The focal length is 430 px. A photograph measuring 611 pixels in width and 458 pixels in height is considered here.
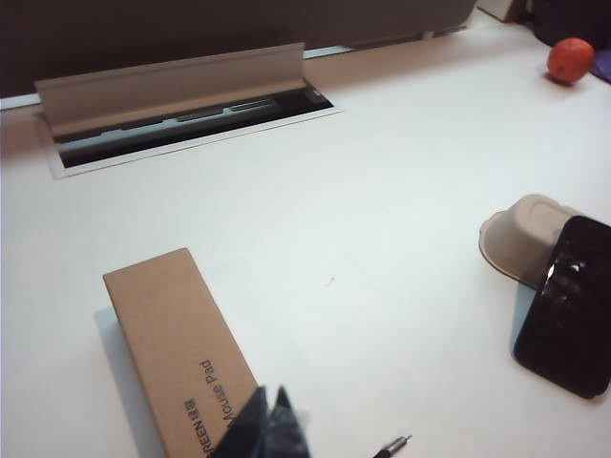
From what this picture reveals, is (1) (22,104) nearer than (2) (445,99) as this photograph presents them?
Yes

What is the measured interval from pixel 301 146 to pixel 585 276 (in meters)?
0.363

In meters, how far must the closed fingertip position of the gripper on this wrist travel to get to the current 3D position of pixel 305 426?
0.274

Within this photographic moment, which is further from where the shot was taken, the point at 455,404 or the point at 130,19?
the point at 130,19

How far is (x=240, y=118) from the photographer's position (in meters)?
0.614

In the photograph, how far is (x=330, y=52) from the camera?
0.792 m

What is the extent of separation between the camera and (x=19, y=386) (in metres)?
0.334

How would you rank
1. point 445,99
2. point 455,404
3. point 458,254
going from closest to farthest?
point 455,404
point 458,254
point 445,99

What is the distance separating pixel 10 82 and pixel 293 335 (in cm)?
46.5

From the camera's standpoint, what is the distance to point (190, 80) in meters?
0.612

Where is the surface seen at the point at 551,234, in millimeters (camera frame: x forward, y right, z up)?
(459, 250, -4)

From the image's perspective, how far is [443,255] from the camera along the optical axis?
0.487 m

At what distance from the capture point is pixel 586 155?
671 mm

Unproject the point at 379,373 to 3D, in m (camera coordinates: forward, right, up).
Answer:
(0.381, 0.058, -0.126)

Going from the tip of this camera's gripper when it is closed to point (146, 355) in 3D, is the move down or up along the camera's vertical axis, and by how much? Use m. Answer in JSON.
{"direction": "down", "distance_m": 0.047}

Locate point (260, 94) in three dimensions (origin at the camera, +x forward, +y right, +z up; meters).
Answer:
(0.665, -0.082, 0.207)

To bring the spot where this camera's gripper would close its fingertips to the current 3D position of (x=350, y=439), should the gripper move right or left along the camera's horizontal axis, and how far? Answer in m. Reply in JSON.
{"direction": "right", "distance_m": 0.038}

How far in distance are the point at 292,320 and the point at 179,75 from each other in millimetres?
391

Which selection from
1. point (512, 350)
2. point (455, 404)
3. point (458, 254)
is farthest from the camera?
point (458, 254)

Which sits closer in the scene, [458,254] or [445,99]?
[458,254]

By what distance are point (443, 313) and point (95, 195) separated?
0.391m

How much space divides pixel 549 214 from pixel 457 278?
0.417 ft

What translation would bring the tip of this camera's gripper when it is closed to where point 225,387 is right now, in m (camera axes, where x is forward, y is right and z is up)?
(0.192, -0.049, -0.066)

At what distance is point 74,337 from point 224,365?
156 millimetres

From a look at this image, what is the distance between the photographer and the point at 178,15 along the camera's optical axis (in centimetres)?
57.5

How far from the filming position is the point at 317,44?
73.1 centimetres

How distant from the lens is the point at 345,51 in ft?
2.642
